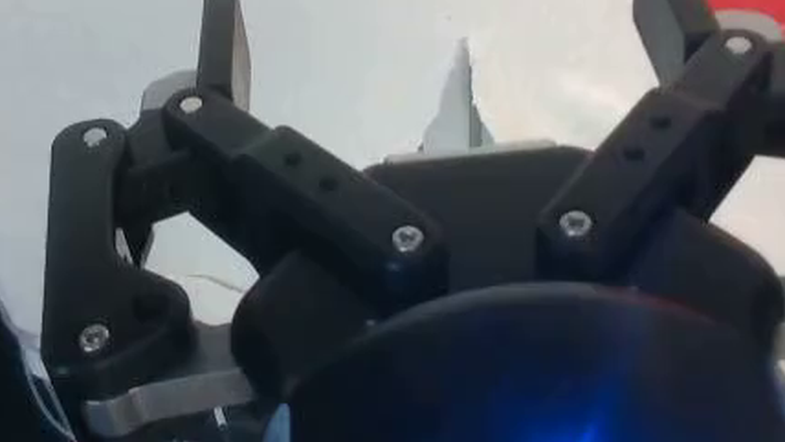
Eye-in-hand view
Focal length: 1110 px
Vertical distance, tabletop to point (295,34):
0.0 centimeters
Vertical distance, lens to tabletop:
51.6 centimeters
